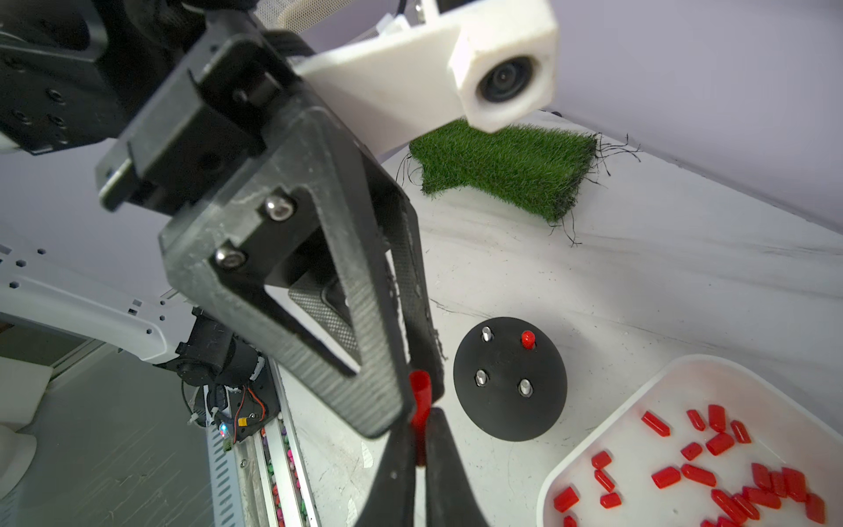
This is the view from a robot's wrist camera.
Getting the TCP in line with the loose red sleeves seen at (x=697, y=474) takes 26.6 cm to the right and 21.0 cm down.
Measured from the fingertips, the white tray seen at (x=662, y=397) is 36.7 cm away.
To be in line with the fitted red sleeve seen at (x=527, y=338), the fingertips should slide 10.3 cm to the right.
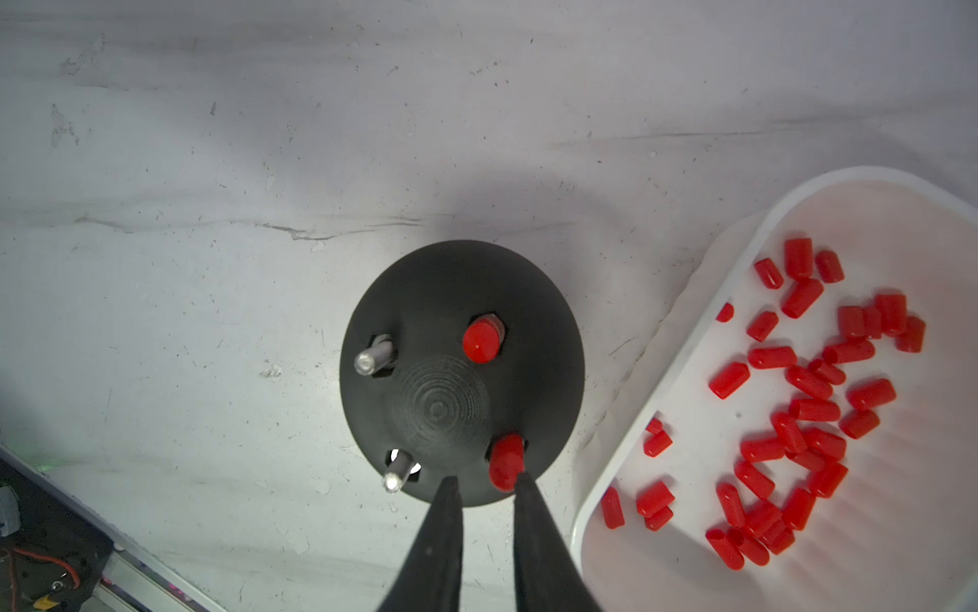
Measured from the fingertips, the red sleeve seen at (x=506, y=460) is 1.7 cm away.
